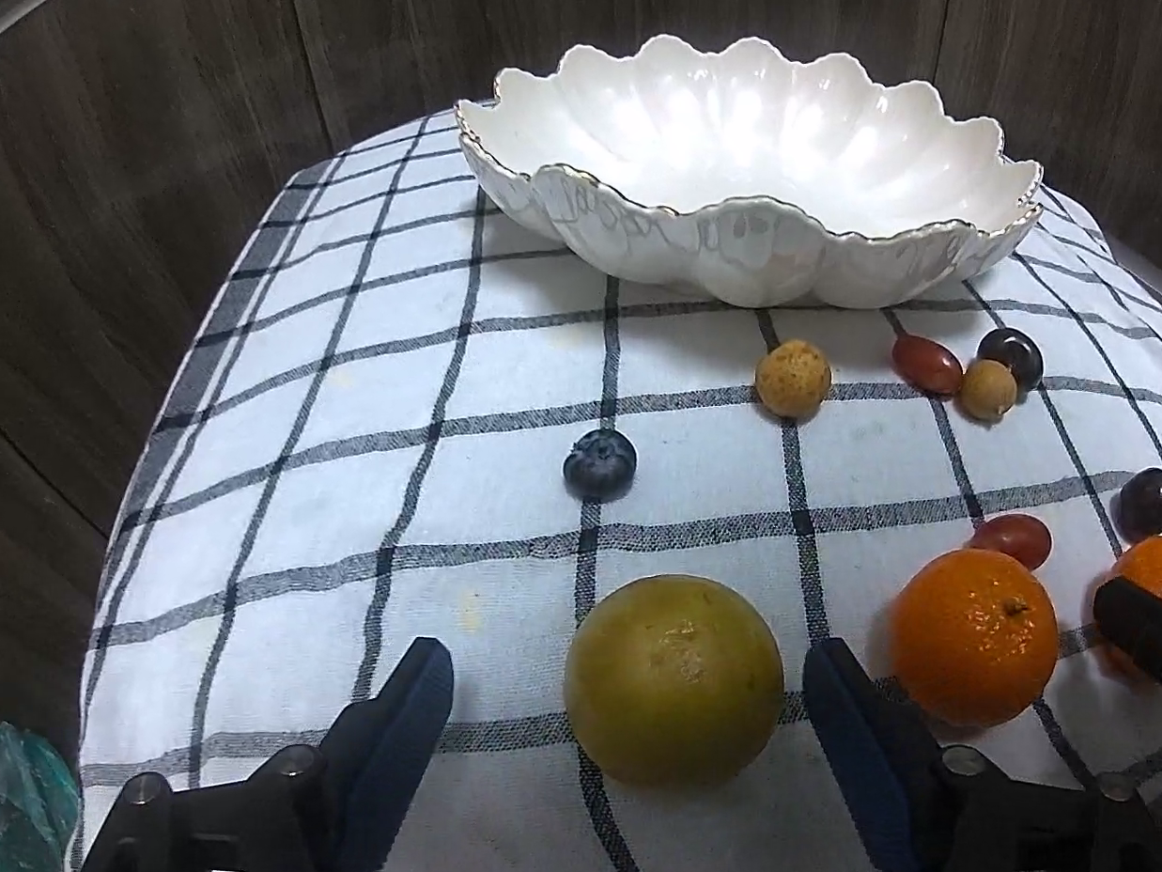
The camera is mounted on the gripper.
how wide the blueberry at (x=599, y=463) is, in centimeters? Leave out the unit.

2.1

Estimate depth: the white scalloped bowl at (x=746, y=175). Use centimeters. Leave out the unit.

29.1

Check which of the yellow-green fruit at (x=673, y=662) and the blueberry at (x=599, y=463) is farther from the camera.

blueberry

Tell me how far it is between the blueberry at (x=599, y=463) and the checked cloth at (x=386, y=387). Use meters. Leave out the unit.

0.099

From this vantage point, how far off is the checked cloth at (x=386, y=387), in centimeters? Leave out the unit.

20.6

